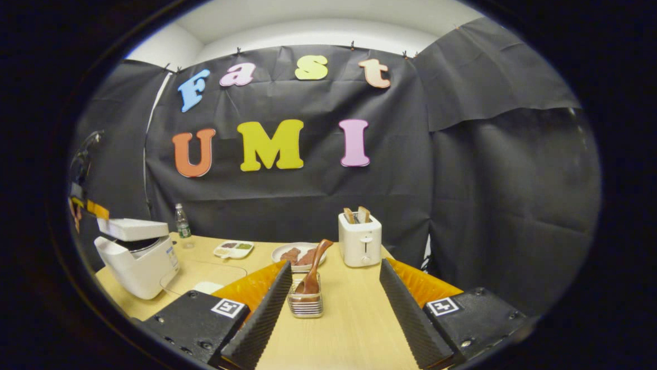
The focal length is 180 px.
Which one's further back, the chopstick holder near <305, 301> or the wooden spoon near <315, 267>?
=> wooden spoon
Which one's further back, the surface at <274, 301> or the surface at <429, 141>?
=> surface at <429, 141>
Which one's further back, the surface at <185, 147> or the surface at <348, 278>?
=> surface at <185, 147>
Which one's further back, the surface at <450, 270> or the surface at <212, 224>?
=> surface at <212, 224>
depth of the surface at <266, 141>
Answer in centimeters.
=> 91.0
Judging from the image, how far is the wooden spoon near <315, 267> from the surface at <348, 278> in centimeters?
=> 17.0
